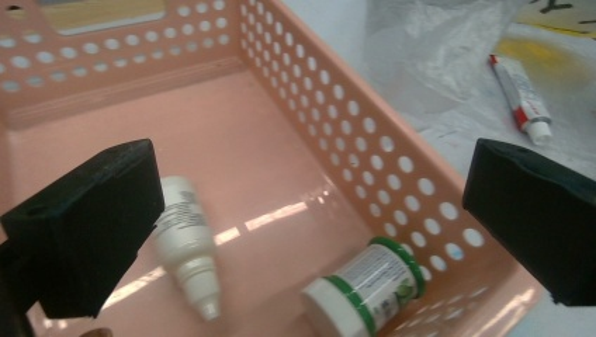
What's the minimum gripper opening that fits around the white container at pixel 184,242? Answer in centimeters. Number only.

2.8

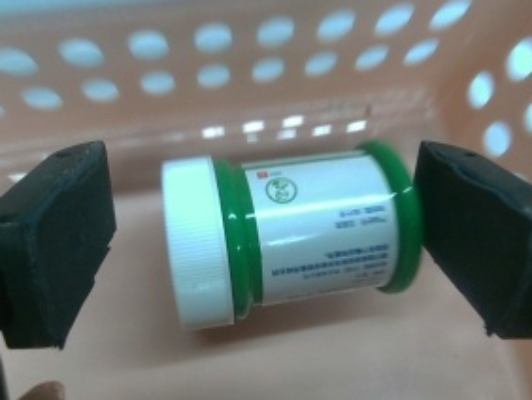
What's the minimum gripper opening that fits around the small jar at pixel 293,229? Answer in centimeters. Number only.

3.3

